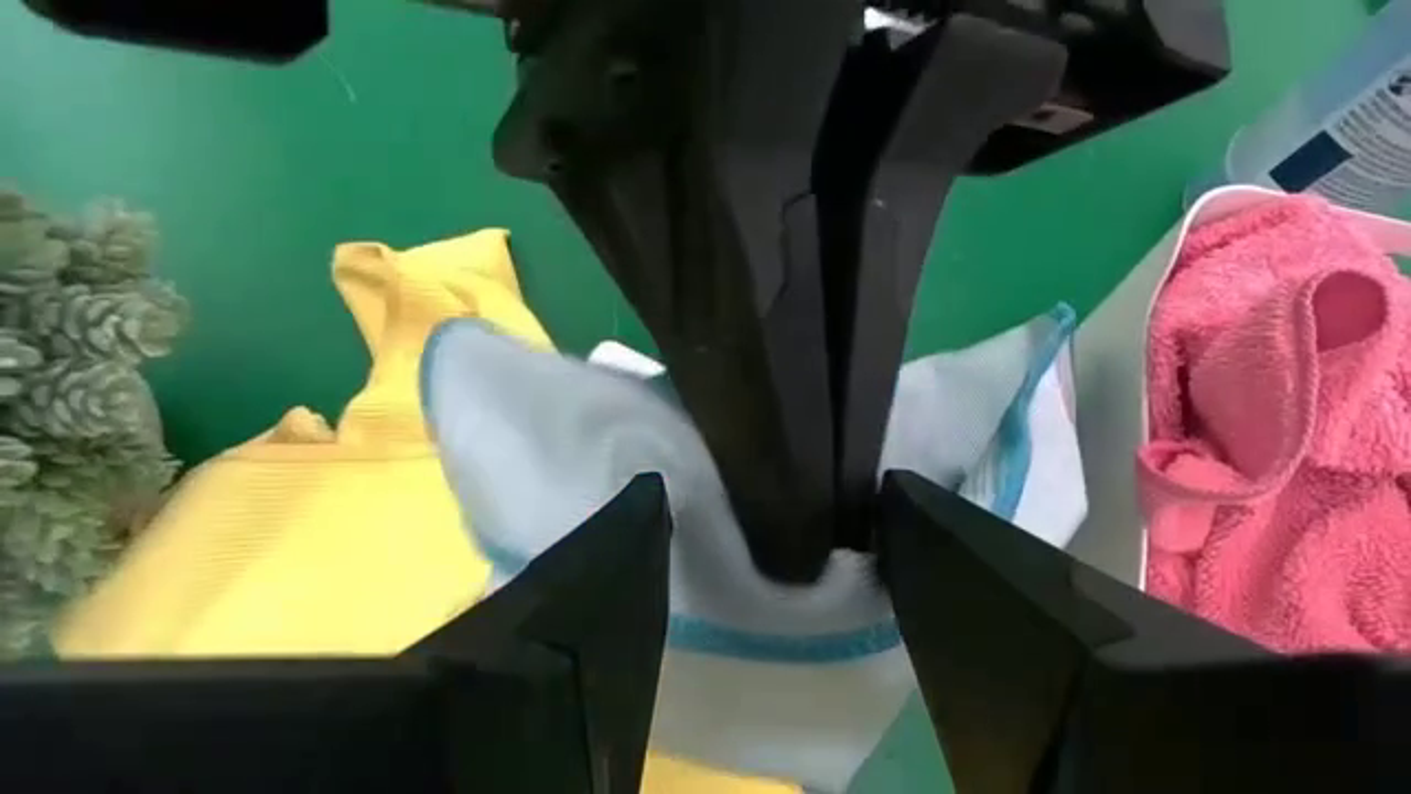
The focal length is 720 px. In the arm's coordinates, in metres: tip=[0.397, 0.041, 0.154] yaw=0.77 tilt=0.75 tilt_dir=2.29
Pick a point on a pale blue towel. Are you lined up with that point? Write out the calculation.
Pale blue towel: at (739, 607)
Spot straight below the gripper: (771, 517)
Gap right in the image ≈ -0.004 m
Gap up in the image ≈ -0.013 m
Image right, in the arm's axes = (cos(yaw), sin(yaw)) = (cos(0.77), sin(0.77)) = (0.718, 0.696)
Image up, in the arm's axes = (-sin(yaw), cos(yaw)) = (-0.696, 0.718)
Move = gap right · image right + gap up · image up = -0.004 · (0.718, 0.696) + (-0.013) · (-0.696, 0.718) = (0.006, -0.012) m
Target = tip + move = (0.397, 0.041) + (0.006, -0.012) = (0.403, 0.029) m
Distance to move = √(0.006² + (-0.012)²) = 0.013 m
Lined up (within 0.02 m)? 0.013 < 0.02, so yes
